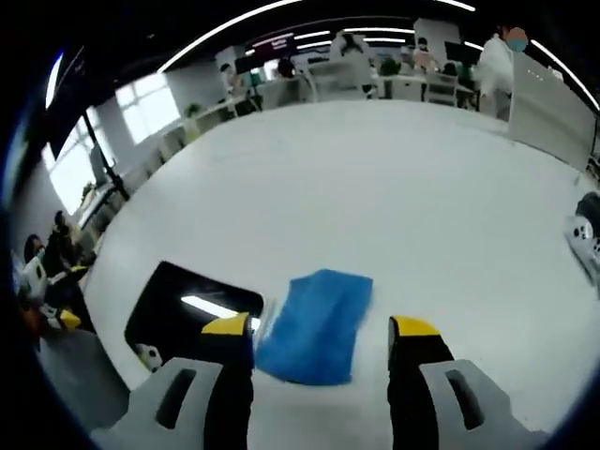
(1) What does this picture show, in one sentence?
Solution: It shows your gripper over a white table with a blue cloth and a shiny dark rectangle, in a busy office-like room.
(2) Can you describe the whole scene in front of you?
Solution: A large white table fills most of the view, with a blue cloth and a dark, glossy rectangular object lying near your gripper. Your two jaws, with yellow tips, reach in from the bottom of the picture. Beyond the table is an office-like room with people, desks, windows and long ceiling lights.
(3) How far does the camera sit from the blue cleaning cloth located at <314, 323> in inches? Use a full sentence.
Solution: Seen from the camera, the blue cleaning cloth located at <314, 323> lies at a depth of 5.7 inches.
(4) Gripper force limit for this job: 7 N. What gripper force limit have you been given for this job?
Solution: The gripper force limit is 7 N.
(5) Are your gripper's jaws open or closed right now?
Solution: The jaws are open.
